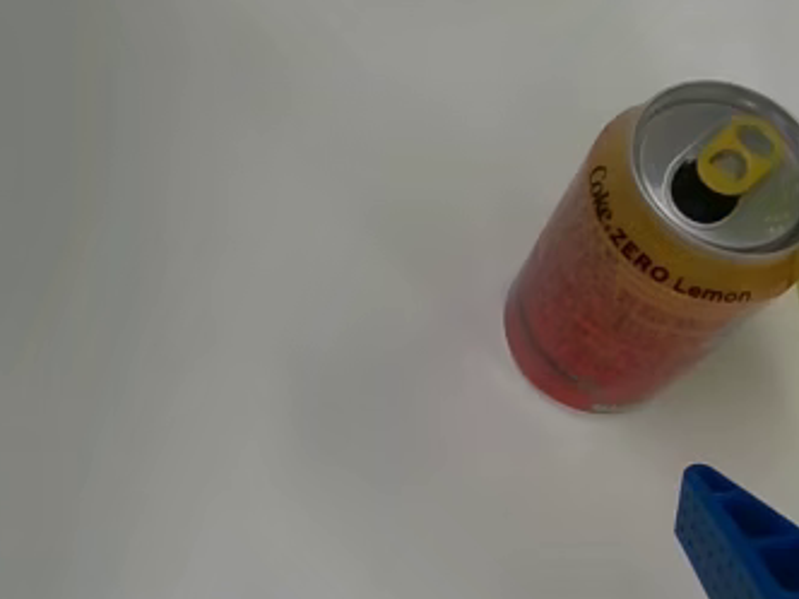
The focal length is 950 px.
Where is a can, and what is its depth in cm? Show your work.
Pixel: (682, 217)
Edge pixels: (587, 156), (725, 328)
Apparent size = √((725 - 587)² + (328 - 156)²) = 221 px
True size ≈ 6.0 cm
Distance = focal length · true size / apparent size = 950 · 6.0 / 221 = 25.8 cm
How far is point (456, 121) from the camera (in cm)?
39.9
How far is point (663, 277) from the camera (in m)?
0.245
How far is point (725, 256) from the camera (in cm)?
23.6
